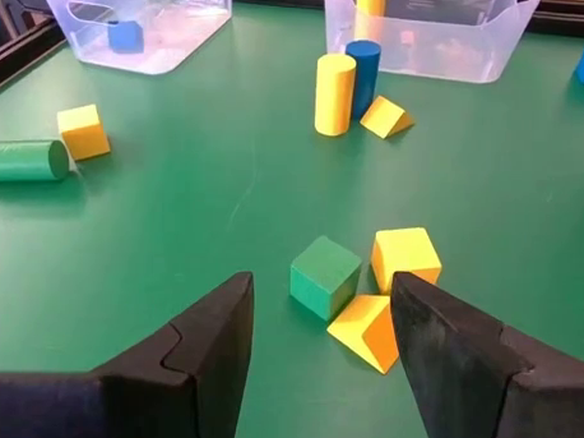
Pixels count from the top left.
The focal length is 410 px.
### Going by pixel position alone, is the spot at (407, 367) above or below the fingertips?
below

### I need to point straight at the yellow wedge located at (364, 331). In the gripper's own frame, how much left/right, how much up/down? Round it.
3 centimetres to the right / 7 centimetres down

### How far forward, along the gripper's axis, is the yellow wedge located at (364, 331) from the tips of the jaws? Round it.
9 centimetres

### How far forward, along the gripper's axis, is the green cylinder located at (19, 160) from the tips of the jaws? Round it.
21 centimetres

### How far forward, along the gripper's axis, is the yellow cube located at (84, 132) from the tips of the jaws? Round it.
24 centimetres

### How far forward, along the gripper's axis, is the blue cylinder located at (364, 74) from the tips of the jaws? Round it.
27 centimetres

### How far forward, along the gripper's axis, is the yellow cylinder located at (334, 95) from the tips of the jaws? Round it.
25 centimetres

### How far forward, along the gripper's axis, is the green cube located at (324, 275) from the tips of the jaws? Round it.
10 centimetres

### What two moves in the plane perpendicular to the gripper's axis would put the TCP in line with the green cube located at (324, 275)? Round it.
1 centimetre to the right / 5 centimetres down

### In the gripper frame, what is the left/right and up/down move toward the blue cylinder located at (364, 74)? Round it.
5 centimetres to the right / 5 centimetres up

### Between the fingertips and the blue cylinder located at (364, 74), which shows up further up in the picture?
the blue cylinder located at (364, 74)

